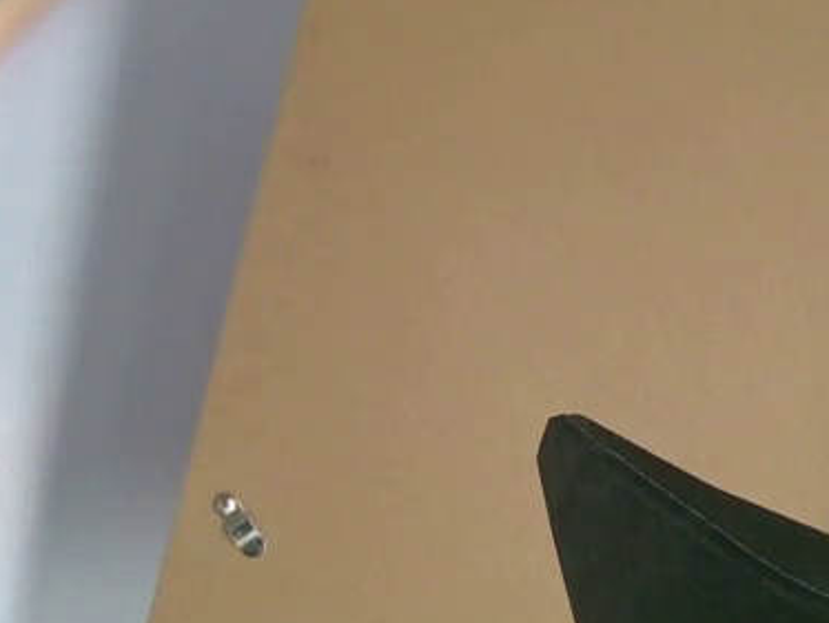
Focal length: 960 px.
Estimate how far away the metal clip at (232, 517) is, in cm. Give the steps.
Physical span: about 2.3 cm
Edges: (217, 495), (259, 555)
Span in pixels = sqrt((259 - 217)^2 + (555 - 495)^2) = 73 px
Distance from the camera = focal length * physical span / span in pixels = 960 * 2.3 / 73 = 30.2 cm
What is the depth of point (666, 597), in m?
0.103
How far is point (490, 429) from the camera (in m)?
0.310
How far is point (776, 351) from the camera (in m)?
0.330
